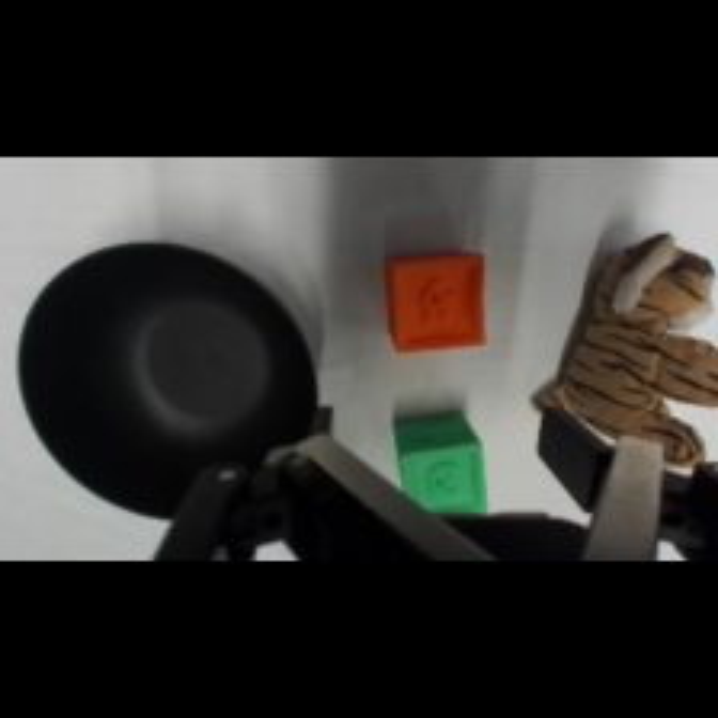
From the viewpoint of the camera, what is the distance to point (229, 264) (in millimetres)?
214

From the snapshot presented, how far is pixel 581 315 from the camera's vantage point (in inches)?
11.37

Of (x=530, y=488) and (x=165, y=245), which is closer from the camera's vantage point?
(x=165, y=245)

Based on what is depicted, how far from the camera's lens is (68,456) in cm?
25.1

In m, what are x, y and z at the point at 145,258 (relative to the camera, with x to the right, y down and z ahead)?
(-0.126, -0.062, 0.227)

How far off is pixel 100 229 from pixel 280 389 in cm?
16.5

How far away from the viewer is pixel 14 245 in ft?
0.881

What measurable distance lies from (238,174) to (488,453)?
0.922 feet

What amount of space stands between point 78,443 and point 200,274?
13.9cm

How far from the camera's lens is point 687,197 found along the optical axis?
0.267 meters

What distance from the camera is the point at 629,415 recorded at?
0.814ft

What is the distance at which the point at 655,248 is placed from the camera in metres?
0.227

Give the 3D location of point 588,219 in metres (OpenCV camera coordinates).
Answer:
(0.158, -0.101, 0.269)

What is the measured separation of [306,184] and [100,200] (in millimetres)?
139

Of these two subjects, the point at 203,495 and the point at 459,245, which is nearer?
the point at 203,495

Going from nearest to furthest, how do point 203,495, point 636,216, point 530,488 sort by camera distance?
point 203,495 < point 636,216 < point 530,488

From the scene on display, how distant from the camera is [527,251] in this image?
27.5cm

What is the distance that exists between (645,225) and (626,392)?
0.399 feet

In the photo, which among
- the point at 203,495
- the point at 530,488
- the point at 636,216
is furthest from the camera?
the point at 530,488

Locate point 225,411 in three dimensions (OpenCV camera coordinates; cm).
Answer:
(-10.6, 3.8, 30.4)

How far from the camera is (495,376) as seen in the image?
301 millimetres

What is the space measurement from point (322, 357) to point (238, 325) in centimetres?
6.6

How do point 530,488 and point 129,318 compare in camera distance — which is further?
point 530,488
